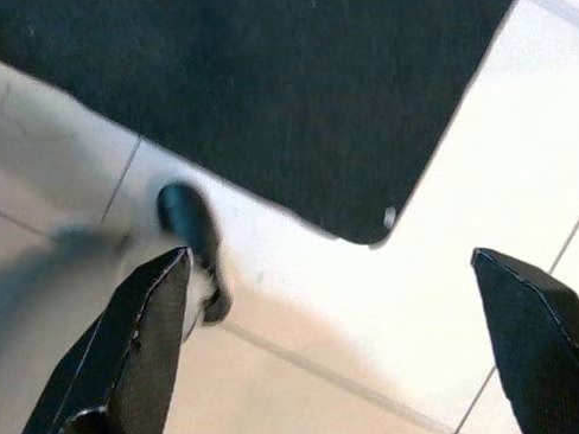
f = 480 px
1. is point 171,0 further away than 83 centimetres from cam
no
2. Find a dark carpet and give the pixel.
268,52
